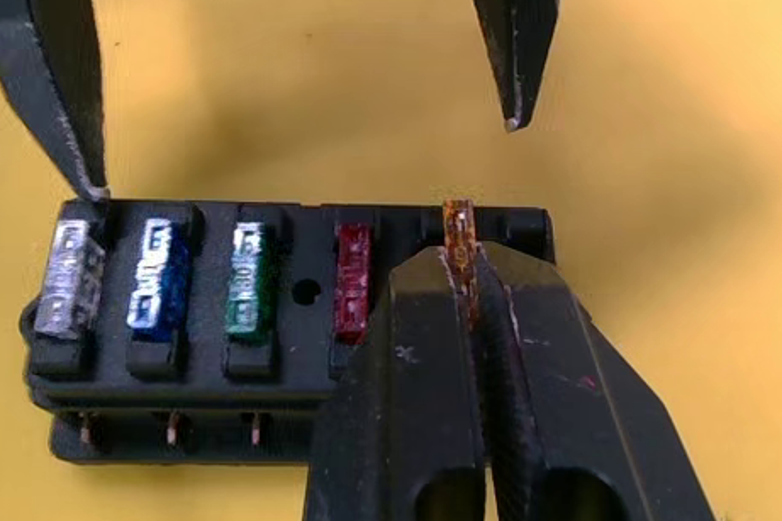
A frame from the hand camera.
If I poke the left side of the red fuse @ <355, 236>, as seen in the image, does it move closer to the blue fuse @ <158, 301>?
No.
Would the claim 'the blue fuse @ <158, 301> sits to the left of the red fuse @ <355, 236> from the camera's view' be a mistake?
No.
Which side of the green fuse @ <250, 309> would you tap to send it toward the middle of the picture, left or right?
Left.
